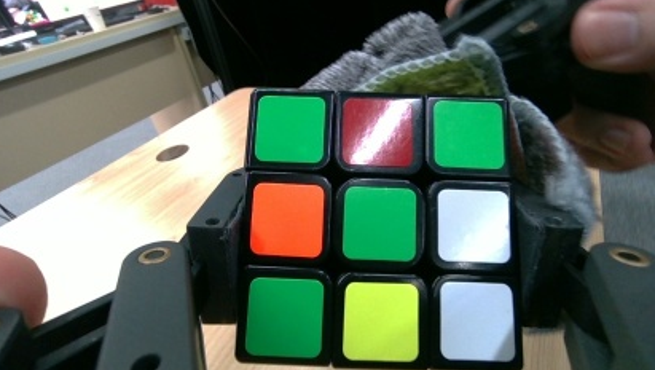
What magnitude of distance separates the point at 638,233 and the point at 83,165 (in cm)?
214.4

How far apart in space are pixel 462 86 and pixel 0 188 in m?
1.66

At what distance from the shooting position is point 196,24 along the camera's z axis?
150.9 centimetres

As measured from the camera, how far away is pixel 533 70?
4.62 inches

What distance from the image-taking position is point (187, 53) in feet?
5.89

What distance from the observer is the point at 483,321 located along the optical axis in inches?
2.93

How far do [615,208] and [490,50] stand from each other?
1.40m

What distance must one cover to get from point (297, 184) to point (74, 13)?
2130mm

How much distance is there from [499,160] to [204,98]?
208.1 cm

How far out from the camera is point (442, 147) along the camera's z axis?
0.08 m

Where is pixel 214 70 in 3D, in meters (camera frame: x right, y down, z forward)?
(-0.526, -0.530, 1.605)

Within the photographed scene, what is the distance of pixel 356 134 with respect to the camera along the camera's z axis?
8.3 centimetres

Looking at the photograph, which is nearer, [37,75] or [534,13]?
[534,13]

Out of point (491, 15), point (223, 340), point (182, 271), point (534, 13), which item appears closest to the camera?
point (182, 271)

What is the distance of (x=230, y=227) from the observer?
0.240ft

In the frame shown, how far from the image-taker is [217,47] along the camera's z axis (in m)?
1.50

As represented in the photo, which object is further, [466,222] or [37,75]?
[37,75]

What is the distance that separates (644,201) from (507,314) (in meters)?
1.51

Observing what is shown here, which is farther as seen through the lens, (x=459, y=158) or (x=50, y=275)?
(x=50, y=275)

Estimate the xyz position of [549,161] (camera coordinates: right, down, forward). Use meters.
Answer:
(0.068, -0.007, 0.104)

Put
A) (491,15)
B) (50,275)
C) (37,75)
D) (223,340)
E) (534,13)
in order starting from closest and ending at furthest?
1. (534,13)
2. (491,15)
3. (223,340)
4. (50,275)
5. (37,75)

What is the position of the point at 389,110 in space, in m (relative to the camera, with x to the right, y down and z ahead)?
(0.015, -0.018, 0.084)

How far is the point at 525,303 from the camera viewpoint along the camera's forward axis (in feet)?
0.25
